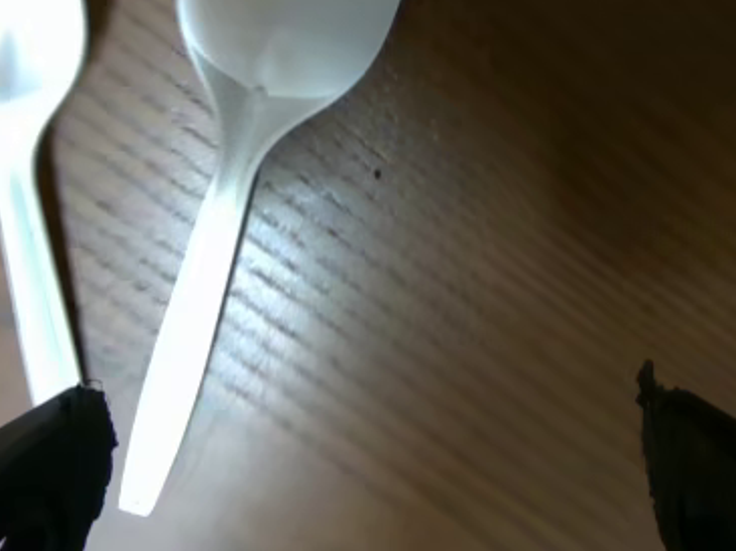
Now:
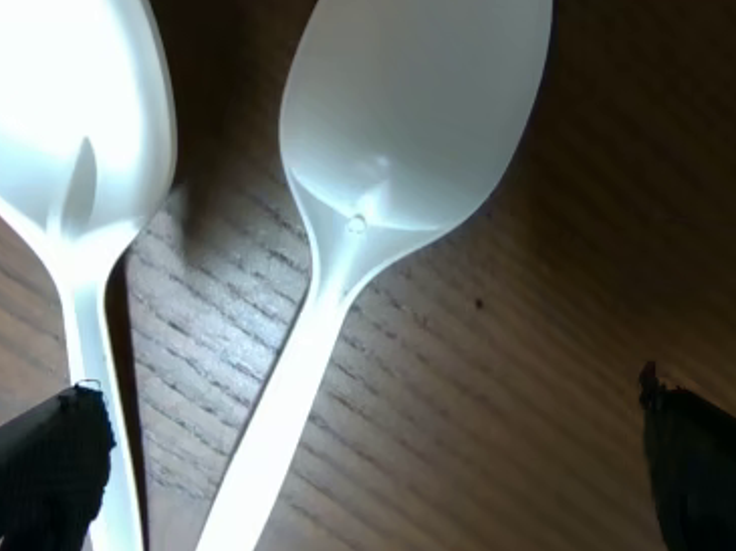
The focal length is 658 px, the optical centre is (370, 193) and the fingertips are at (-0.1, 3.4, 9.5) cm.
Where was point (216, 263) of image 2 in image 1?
[135, 140]
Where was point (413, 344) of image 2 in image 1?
[320, 217]
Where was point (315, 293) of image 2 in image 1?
[220, 175]
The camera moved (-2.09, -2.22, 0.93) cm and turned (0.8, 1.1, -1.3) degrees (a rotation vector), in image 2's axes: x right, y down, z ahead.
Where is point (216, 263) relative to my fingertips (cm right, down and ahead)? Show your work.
Match in image 1: (135, 140)
Lens distortion: small
With the camera's turn undone = (135, 140) rotated by (-0.8, -1.1, 1.3) degrees = (122, 143)
Disparity in y = 143 - 263 = -120 px
Pixels from centre = 143 - 193 = -50 px
Depth = (focal length × move down - pixels from centre × move ahead) / disparity = (658 × (-2.22) - (-50) × 0.93) / (-120) = (-1460.76 - (-46.5)) / (-120) = -1414.26 / (-120) = 11.8 cm
Right of the camera = (x - centre x) × depth / focal length = (216 - 370) × 11.8 / 658 = -2.8 cm
Down from the camera = (y - centre y) × depth / focal length = (263 - 193) × 11.8 / 658 = 1.3 cm
From the fingertips = (right, down, depth) - fingertips = (-2.8, 1.3, 11.8) - (-0.1, 3.4, 9.5) = (-2.7, -2.1, 2.3) cm
Between the fingers? no
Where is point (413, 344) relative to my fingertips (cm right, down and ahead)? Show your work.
Match in image 1: (320, 217)
Lens distortion: small
With the camera's turn undone = (320, 217) rotated by (-0.8, -1.1, 1.3) degrees = (307, 225)
Disparity in y = 225 - 344 = -119 px
Pixels from centre = 225 - 193 = 32 px
Depth = (focal length × move down - pixels from centre × move ahead) / disparity = (658 × (-2.22) - 32 × 0.93) / (-119) = (-1460.76 - 29.76) / (-119) = -1490.52 / (-119) = 12.5 cm
Right of the camera = (x - centre x) × depth / focal length = (413 - 370) × 12.5 / 658 = 0.8 cm
Down from the camera = (y - centre y) × depth / focal length = (344 - 193) × 12.5 / 658 = 2.9 cm
From the fingertips = (right, down, depth) - fingertips = (0.8, 2.9, 12.5) - (-0.1, 3.4, 9.5) = (0.9, -0.5, 3.0) cm
Between the fingers? no
